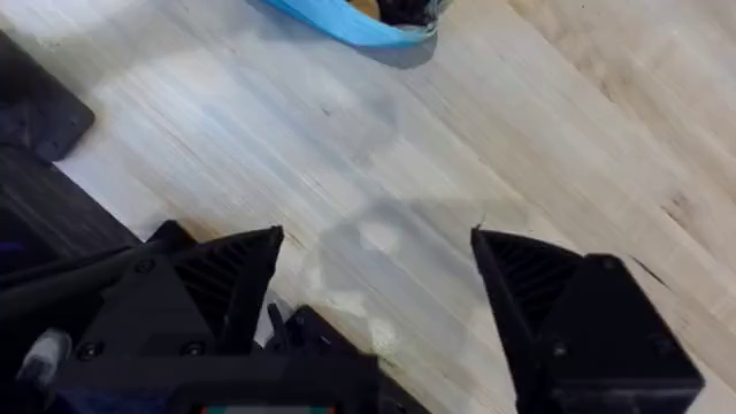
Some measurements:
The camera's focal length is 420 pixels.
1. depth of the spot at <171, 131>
Roughly 45.2 centimeters
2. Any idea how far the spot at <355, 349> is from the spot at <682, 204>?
Roughly 38.5 centimeters
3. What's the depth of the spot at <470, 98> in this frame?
Roughly 44.6 centimeters
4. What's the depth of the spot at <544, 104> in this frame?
Roughly 44.5 centimeters
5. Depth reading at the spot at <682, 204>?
Roughly 45.0 centimeters
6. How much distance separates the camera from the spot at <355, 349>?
Roughly 46.3 centimeters
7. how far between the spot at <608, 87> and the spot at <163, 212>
Roughly 49.4 centimeters
